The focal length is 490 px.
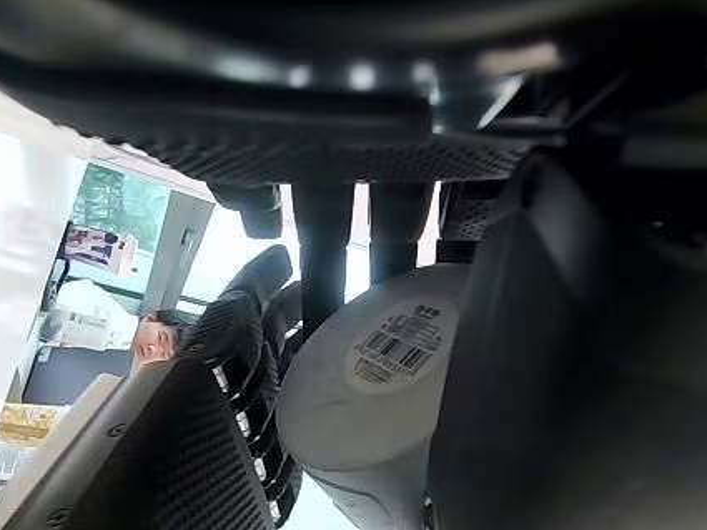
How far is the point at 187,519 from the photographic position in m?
0.100

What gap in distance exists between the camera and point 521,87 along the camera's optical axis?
5.3 cm

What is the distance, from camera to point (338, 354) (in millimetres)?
107

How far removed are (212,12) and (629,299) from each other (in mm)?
45

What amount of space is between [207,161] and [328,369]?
0.173 feet

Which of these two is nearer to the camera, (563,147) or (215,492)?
(563,147)

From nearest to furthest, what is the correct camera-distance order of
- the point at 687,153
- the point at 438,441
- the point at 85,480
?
the point at 687,153
the point at 438,441
the point at 85,480

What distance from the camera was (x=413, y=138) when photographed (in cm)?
5.9

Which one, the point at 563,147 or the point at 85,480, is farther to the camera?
the point at 85,480

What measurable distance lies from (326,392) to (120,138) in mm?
62

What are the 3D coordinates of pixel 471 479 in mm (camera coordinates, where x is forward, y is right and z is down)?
(59, 15, 27)

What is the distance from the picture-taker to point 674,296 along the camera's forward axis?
42 millimetres

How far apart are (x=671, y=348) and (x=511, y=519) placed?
0.027 meters

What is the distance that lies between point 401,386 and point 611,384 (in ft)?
0.161

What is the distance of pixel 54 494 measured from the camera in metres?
0.095

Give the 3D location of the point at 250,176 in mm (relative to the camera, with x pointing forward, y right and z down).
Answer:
(80, -16, -14)

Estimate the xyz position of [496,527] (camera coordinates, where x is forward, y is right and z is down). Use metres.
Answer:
(0.057, 0.018, 0.032)

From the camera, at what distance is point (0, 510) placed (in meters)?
0.098

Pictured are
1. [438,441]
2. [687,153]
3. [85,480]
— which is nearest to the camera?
[687,153]

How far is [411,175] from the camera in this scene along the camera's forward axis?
7.6 centimetres

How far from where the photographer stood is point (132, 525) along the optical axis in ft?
0.296

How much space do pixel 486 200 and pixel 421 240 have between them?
0.79 inches

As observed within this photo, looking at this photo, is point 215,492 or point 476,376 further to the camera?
point 215,492
